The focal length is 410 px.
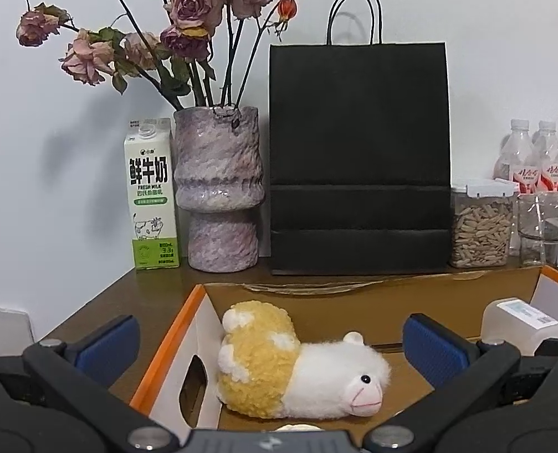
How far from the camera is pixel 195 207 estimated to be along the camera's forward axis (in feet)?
1.915

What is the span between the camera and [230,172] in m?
0.573

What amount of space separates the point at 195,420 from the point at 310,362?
85mm

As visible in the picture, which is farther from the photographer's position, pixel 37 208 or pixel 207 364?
pixel 37 208

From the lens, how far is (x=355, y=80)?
54.2 cm

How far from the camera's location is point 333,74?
546 millimetres

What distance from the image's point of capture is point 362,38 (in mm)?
623

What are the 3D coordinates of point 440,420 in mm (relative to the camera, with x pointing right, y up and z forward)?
(29, -35, 65)

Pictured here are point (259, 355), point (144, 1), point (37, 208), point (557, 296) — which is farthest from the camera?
point (37, 208)

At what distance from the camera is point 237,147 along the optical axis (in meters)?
0.572

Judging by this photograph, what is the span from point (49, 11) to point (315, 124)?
1.412ft

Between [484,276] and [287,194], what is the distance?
30.6cm

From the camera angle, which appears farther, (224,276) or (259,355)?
(224,276)

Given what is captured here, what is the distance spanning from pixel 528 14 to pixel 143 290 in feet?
2.597

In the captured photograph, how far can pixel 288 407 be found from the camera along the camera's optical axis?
257 millimetres

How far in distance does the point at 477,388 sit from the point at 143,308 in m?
0.462

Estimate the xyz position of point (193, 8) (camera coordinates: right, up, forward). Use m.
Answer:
(-0.103, 0.262, 0.441)

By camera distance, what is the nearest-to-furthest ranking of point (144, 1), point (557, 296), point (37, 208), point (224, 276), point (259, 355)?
point (259, 355), point (557, 296), point (224, 276), point (144, 1), point (37, 208)

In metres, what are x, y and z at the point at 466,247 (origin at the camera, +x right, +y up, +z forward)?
(0.279, -0.032, 0.572)

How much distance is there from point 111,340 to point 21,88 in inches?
32.27

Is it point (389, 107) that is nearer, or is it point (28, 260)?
point (389, 107)

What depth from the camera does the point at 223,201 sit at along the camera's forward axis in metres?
0.578

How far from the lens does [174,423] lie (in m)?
0.203
